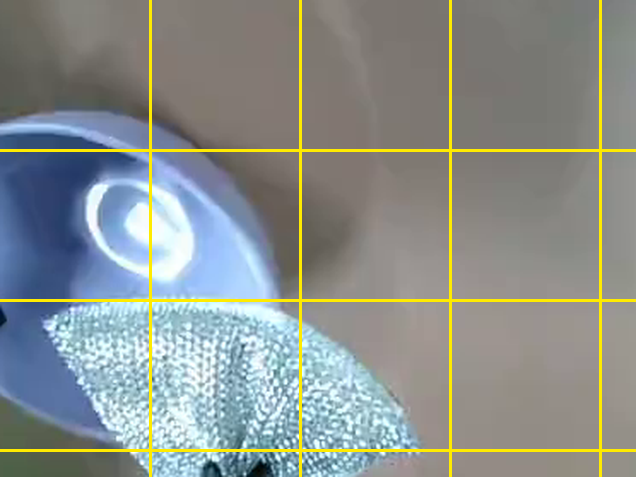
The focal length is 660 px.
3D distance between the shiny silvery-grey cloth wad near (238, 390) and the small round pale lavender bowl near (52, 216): 162 millimetres
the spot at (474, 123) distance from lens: 237 millimetres
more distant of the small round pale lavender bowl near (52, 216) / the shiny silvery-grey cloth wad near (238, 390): the small round pale lavender bowl
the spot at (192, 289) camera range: 285 millimetres
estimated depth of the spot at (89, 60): 241 millimetres
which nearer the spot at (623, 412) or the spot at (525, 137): the spot at (525, 137)
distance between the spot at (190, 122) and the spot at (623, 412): 228 millimetres
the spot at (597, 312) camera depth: 274 millimetres
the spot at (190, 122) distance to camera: 250 millimetres
